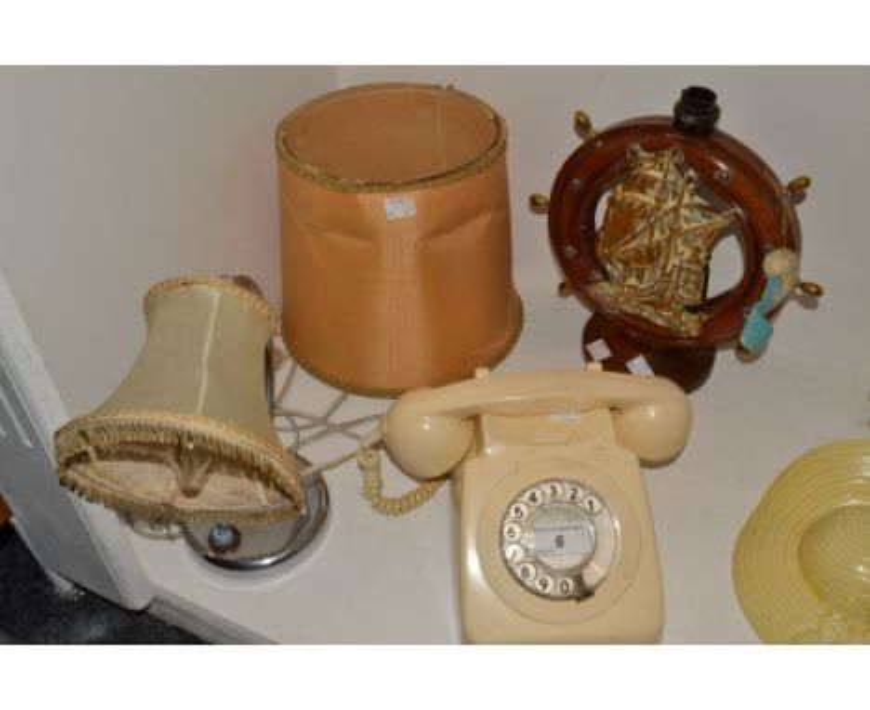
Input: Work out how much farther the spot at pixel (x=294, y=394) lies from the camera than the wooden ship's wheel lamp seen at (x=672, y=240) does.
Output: 0.175m
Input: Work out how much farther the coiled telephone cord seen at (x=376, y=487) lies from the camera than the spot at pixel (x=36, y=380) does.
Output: 0.152m
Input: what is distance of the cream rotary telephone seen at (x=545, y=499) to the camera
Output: 0.989m
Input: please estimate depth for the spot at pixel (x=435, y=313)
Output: 1.090m
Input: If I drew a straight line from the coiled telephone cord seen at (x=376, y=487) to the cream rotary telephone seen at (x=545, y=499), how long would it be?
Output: 0.163m
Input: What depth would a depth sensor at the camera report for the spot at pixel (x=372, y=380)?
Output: 1.127m
